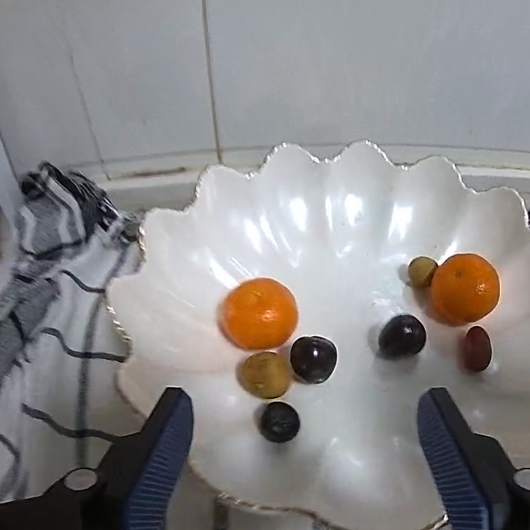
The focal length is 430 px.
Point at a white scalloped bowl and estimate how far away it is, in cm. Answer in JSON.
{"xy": [346, 200], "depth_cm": 33.3}
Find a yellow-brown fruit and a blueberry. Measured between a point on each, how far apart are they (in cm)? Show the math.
Yellow-brown fruit: pixel (265, 374), depth ≈ 23.3 cm
Blueberry: pixel (280, 422), depth ≈ 21.7 cm
Gap in the image plane ≈ 2.4 cm
Depth gap = 23.3 - 21.7 = 1.6 cm
Distance = √(gap in the image plane² + depth gap²) = √(2.4² + 1.6²) = 2.9 cm
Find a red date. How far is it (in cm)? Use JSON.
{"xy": [476, 349], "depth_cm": 25.2}
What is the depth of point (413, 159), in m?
0.363
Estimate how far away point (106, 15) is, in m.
0.251
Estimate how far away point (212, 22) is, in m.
0.268
